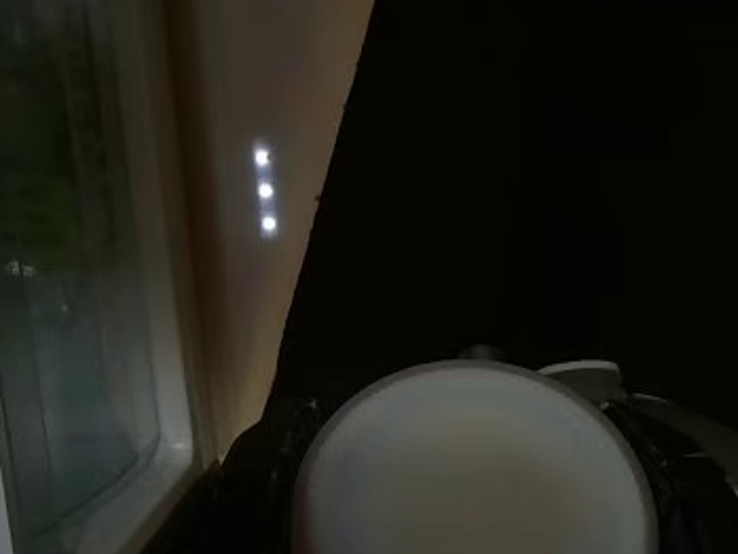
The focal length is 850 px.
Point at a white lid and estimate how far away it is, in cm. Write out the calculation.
Location: (474, 531)
Opposite edges: (297, 524), (654, 524)
Apparent size = 654 - 297 = 357 px
Actual size ≈ 3.4 cm
Depth = focal length * actual size / apparent size = 850 * 3.4 / 357 = 8.1 cm
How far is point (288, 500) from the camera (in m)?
0.082
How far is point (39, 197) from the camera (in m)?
0.424
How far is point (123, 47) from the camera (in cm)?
49.8
